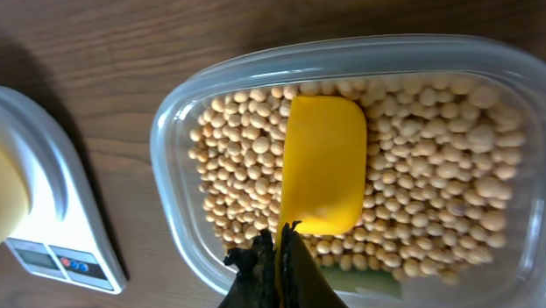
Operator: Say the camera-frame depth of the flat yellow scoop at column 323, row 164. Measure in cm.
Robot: 11.4
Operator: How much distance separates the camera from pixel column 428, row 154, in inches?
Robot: 4.5
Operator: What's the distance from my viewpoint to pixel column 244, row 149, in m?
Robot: 0.140
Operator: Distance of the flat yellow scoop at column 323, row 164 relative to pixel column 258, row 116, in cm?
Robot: 3.9
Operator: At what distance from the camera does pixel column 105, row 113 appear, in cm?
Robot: 23.0
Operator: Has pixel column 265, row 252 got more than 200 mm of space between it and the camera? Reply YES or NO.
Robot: NO
